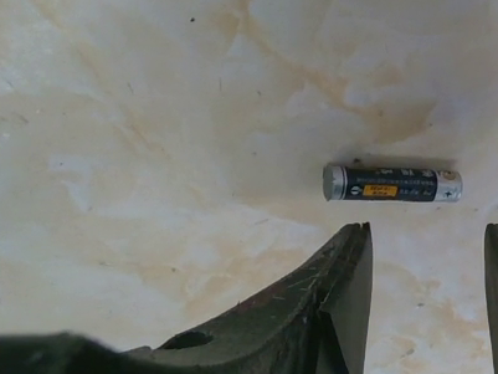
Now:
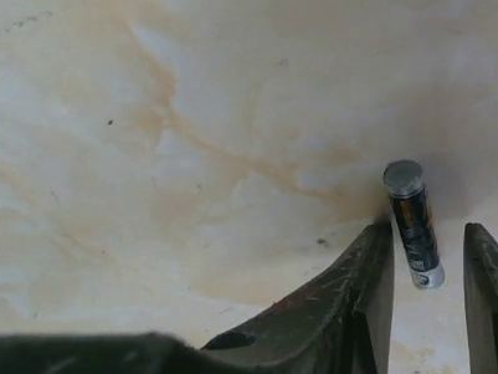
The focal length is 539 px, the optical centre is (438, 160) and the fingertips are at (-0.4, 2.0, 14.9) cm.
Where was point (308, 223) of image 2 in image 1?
[348, 140]
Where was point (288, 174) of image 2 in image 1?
[338, 89]
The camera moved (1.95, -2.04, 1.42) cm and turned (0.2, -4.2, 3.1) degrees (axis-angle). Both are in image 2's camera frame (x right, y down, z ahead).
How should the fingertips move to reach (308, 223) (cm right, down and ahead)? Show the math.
Match in image 1: (348, 140)
Lens distortion: small
Without the rotation = (348, 140) rotated by (-0.2, 4.2, -3.1) degrees = (387, 146)
Parallax in x = 387 − 308 = 79 px
Pixels from centre = 387 − 438 = -51 px
Depth = (focal length × move right − pixels from centre × move ahead) / parallax = (539 × 1.95 − (-51) × 1.42) / 79 = (1051.05 − (-72.42)) / 79 = 1123.47 / 79 = 14.2 cm
Right of the camera = (x − centre x) × depth / focal length = (308 − 438) × 14.2 / 539 = -3.4 cm
Down from the camera = (y − centre y) × depth / focal length = (223 − 160) × 14.2 / 539 = 1.7 cm
Offset = (right, down, depth) − fingertips = (-3.4, 1.7, 14.2) − (-0.4, 2.0, 14.9) = (-3.0, -0.3, -0.7) cm
Between the fingers? maybe
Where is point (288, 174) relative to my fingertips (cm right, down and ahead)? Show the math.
Match in image 1: (338, 89)
Lens distortion: small
Without the rotation = (338, 89) rotated by (-0.2, 4.2, -3.1) degrees = (375, 96)
Parallax in x = 375 − 288 = 87 px
Pixels from centre = 375 − 438 = -63 px
Depth = (focal length × move right − pixels from centre × move ahead) / parallax = (539 × 1.95 − (-63) × 1.42) / 87 = (1051.05 − (-89.46)) / 87 = 1140.51 / 87 = 13.1 cm
Right of the camera = (x − centre x) × depth / focal length = (288 − 438) × 13.1 / 539 = -3.6 cm
Down from the camera = (y − centre y) × depth / focal length = (174 − 160) × 13.1 / 539 = 0.3 cm
Offset = (right, down, depth) − fingertips = (-3.6, 0.3, 13.1) − (-0.4, 2.0, 14.9) = (-3.2, -1.7, -1.8) cm
Between the fingers? no
